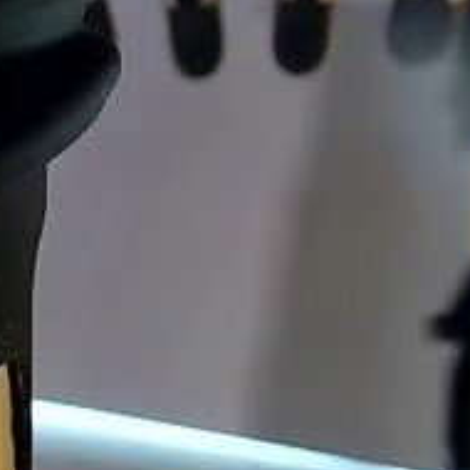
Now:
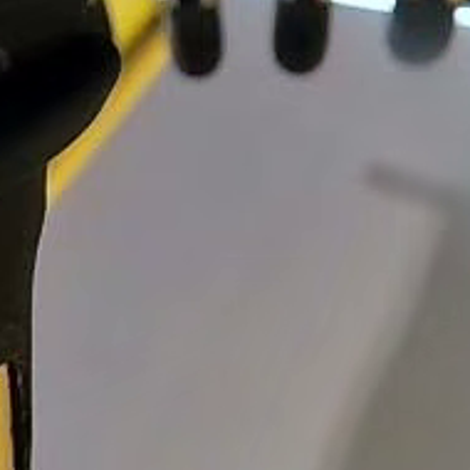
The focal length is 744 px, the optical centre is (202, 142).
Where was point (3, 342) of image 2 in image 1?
on the gripper
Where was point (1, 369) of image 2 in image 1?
on the gripper
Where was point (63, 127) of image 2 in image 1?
on the gripper
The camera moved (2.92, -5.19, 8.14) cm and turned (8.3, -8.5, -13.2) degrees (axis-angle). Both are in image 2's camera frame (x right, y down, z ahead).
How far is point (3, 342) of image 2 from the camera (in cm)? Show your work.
Match in image 1: it moves with the camera, so can't triangulate
Depth by eye ≈ 8.8 cm
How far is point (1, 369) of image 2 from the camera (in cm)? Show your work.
Match in image 1: it moves with the camera, so can't triangulate
Depth by eye ≈ 8.9 cm
